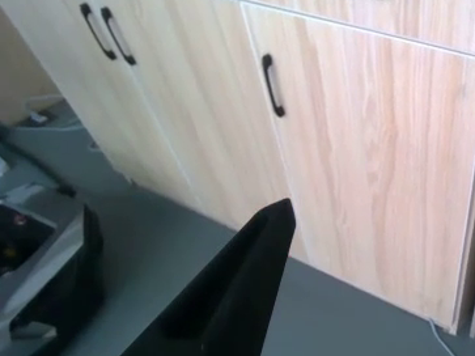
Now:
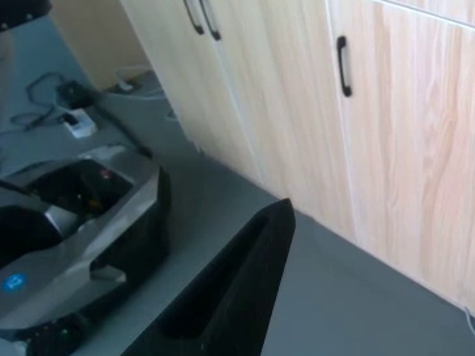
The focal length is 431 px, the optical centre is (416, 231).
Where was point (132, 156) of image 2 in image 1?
[51, 196]
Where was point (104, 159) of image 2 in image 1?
[17, 202]
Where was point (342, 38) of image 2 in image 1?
[267, 57]
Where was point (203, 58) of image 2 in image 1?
[119, 84]
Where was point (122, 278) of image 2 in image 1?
[51, 332]
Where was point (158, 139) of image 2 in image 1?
[82, 173]
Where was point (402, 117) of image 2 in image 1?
[340, 133]
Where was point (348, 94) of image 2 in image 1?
[281, 114]
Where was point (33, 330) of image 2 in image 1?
out of view
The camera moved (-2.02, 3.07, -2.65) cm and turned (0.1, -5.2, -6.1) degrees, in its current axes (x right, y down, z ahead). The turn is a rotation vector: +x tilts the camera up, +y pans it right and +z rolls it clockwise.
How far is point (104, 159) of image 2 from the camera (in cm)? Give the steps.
In image 1: (17, 202)
Lens distortion: small
With the camera's turn undone = (17, 202) rotated by (-0.1, 5.2, 6.1) degrees = (89, 168)
Parallax in x = 89 − 104 = -15 px
Pixels from centre = 89 − 416 = -327 px
Depth = (focal length × move right − pixels from centre × move ahead) ÷ parallax = (431 × (-2.02) − (-327) × (-2.65)) ÷ (-15) = (-870.62 − 866.55) ÷ (-15) = -1737.17 ÷ (-15) = 115.8 cm
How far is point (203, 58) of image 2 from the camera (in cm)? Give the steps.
In image 1: (119, 84)
Lens distortion: small
With the camera's turn undone = (119, 84) rotated by (-0.1, 5.2, 6.1) degrees = (189, 66)
Parallax in x = 189 − 203 = -14 px
Pixels from centre = 189 − 416 = -227 px
Depth = (focal length × move right − pixels from centre × move ahead) ÷ parallax = (431 × (-2.02) − (-227) × (-2.65)) ÷ (-14) = (-870.62 − 601.55) ÷ (-14) = -1472.17 ÷ (-14) = 105.2 cm
